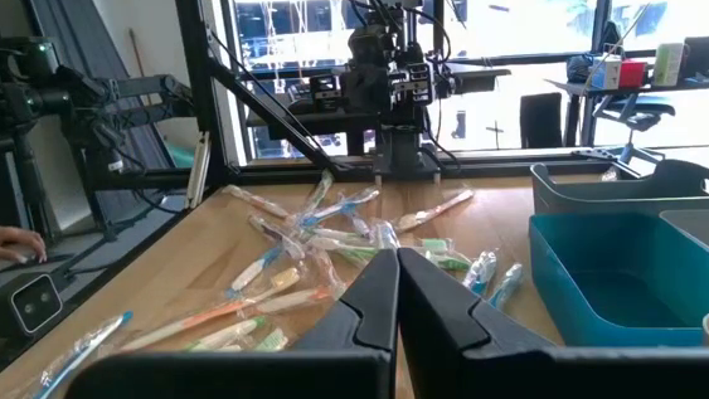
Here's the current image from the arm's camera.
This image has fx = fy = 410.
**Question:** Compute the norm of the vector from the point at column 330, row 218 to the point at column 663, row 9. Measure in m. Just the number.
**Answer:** 3.715

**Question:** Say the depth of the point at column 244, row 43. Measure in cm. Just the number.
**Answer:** 360.1

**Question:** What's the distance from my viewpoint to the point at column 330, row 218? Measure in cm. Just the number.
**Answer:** 59.5

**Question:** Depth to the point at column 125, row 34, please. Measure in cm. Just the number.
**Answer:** 320.9

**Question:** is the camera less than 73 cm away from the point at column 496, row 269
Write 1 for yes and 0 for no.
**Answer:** 1

